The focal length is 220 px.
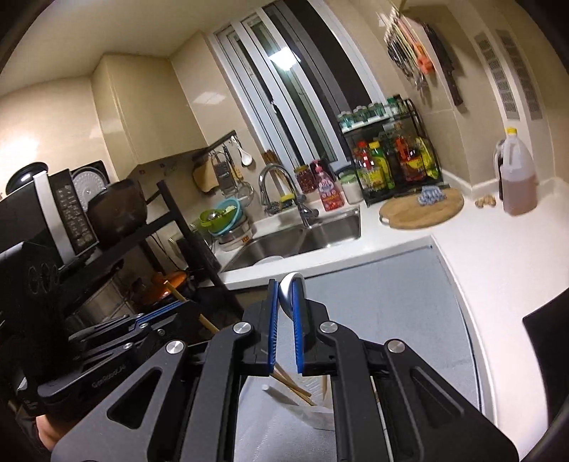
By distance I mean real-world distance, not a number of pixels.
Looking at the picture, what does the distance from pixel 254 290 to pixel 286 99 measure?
1.06 metres

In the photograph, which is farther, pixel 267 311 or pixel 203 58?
pixel 203 58

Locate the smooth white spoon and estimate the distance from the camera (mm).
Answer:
(287, 290), 116 mm

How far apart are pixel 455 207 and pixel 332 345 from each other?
0.74 m

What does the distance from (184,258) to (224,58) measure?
49.80 inches

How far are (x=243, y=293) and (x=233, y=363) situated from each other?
2.847 ft

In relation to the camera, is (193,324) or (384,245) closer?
(193,324)

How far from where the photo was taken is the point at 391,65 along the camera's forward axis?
75.4cm

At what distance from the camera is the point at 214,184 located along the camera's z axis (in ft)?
4.42

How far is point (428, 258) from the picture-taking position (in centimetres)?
51.5

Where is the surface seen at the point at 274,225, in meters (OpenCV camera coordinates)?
(-0.060, -0.043, 1.349)

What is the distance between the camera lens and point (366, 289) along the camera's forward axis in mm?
557

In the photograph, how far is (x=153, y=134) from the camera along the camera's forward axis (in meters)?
0.88

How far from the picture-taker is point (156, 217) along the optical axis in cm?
103.8

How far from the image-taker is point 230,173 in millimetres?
1299

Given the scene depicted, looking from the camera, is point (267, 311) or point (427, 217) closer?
point (267, 311)

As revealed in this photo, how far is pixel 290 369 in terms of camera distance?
1.393ft

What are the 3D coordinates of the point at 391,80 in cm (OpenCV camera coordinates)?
(54.0, -76.4, 80.1)
